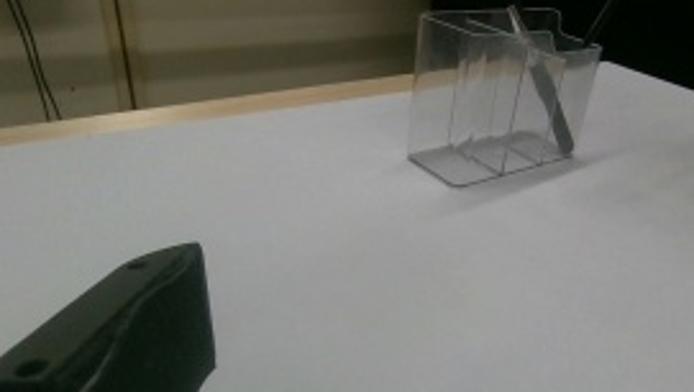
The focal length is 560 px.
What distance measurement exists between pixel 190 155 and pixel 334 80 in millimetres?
1459

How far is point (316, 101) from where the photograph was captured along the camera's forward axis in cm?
56.0

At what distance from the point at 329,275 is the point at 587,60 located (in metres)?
0.241

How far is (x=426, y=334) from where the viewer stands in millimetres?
241

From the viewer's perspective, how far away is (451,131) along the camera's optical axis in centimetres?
35.7

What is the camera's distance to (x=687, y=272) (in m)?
0.288

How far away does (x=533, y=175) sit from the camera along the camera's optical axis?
1.275 ft

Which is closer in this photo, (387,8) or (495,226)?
(495,226)

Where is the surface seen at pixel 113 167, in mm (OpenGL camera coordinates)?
(-145, 17, -370)

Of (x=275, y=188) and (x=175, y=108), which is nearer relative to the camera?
(x=275, y=188)

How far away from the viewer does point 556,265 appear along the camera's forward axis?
0.955 feet

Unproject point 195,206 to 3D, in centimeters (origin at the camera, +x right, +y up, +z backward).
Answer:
(-8.5, -0.6, -33.2)

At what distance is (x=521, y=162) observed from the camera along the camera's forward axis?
15.26 inches

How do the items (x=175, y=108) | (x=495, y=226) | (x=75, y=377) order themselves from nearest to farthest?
(x=75, y=377) → (x=495, y=226) → (x=175, y=108)

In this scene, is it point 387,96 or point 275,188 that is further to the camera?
point 387,96

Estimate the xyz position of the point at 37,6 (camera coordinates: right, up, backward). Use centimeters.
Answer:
(-66.1, 40.6, -130.7)

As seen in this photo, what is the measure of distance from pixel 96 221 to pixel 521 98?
26.2cm

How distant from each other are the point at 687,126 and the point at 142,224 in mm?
474

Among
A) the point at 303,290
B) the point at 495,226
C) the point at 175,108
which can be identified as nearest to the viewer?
the point at 303,290

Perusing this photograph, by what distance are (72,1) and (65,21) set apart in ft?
0.160

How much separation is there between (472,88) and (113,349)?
29.9cm

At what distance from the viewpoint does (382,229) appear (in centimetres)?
31.7

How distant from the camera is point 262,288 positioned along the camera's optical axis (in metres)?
0.268
